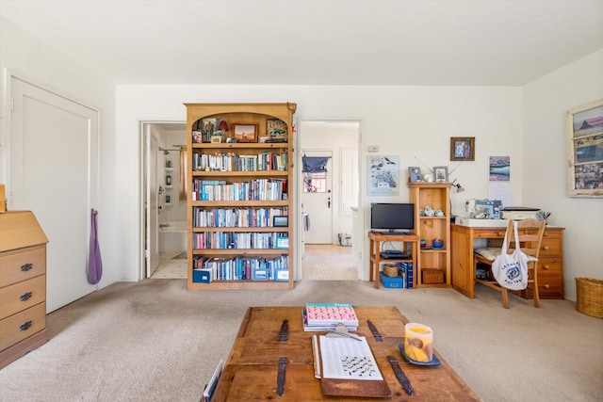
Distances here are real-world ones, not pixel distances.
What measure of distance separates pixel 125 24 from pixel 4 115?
122 centimetres

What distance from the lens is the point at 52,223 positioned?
272cm

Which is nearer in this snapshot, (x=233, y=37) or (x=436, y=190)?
(x=233, y=37)

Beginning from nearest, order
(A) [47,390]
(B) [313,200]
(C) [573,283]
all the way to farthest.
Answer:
(A) [47,390]
(C) [573,283]
(B) [313,200]

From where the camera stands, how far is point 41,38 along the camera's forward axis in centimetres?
255

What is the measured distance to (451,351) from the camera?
200 centimetres

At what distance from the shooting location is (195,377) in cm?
170

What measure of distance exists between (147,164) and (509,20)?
4.17 metres

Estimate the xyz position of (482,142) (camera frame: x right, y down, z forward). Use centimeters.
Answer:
(241, -78, 369)

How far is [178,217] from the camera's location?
5.80 meters

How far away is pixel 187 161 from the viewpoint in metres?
3.29

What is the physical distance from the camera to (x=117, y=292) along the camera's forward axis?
10.6 ft

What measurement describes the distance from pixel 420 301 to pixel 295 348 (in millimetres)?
2276

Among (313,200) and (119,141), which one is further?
(313,200)

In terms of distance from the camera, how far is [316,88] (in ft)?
12.0

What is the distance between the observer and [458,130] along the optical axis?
145 inches

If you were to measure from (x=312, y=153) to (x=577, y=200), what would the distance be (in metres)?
4.38

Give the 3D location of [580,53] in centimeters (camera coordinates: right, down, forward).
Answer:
(285, -151, 283)

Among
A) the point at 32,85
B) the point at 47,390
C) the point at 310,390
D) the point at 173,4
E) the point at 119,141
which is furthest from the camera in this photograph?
the point at 119,141

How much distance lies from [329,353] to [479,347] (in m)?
1.62

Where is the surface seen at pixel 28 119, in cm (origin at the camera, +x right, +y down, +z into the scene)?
(-243, -73, 247)

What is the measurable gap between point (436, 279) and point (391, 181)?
1.35m

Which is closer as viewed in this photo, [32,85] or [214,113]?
[32,85]
